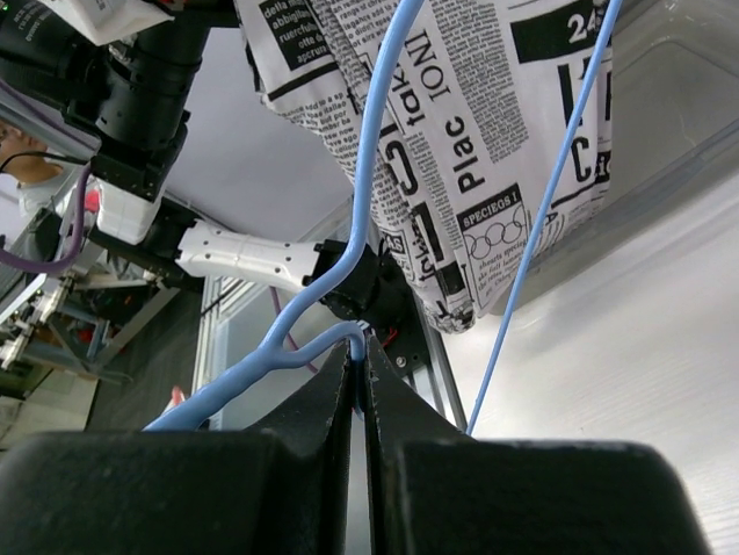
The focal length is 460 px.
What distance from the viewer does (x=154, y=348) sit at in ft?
11.18

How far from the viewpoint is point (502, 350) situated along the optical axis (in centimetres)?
50.4

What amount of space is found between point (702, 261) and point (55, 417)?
4683 millimetres

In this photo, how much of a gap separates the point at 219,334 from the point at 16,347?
8.075ft

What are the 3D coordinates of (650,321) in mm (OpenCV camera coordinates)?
(256, 40, 412)

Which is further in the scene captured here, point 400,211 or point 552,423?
point 552,423

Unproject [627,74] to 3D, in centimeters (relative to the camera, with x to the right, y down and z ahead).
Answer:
(31.1, -24.5, 54.6)

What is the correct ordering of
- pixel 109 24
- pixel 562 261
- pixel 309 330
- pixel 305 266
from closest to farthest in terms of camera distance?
pixel 109 24
pixel 562 261
pixel 305 266
pixel 309 330

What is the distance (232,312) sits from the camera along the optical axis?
1005 mm

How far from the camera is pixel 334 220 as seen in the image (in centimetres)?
87.1

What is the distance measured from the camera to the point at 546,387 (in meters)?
0.45

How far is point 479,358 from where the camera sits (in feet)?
1.71

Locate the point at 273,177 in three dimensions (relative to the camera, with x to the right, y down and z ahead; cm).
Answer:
(-17.2, -17.9, 81.1)

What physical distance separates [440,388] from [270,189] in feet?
1.60

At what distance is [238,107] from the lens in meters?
0.71

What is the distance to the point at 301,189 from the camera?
0.84 meters

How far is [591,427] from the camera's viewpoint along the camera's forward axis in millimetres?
407

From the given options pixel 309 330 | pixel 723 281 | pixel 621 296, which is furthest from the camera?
pixel 309 330

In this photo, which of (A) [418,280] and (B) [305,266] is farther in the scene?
(B) [305,266]

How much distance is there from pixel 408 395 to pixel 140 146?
34.0cm

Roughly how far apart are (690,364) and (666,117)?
0.27 m

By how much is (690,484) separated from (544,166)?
0.890ft

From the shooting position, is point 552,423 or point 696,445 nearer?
point 696,445
